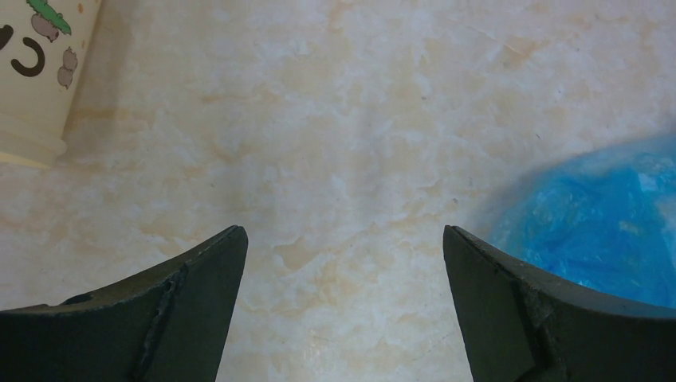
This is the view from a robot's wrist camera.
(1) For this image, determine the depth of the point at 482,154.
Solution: The estimated depth of the point at 482,154 from the camera is 0.353 m.
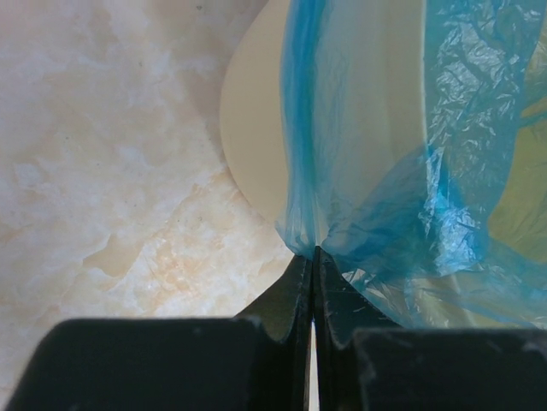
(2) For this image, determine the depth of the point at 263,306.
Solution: The estimated depth of the point at 263,306 from the camera is 0.086 m.
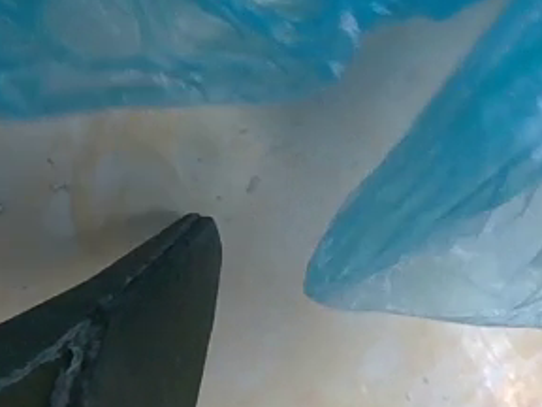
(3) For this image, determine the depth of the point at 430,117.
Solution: The estimated depth of the point at 430,117 from the camera is 0.175 m.
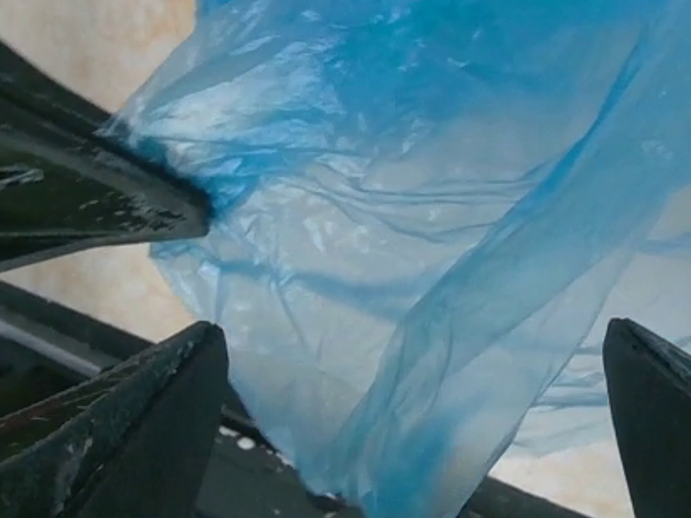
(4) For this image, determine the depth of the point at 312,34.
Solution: The estimated depth of the point at 312,34 from the camera is 0.153 m.
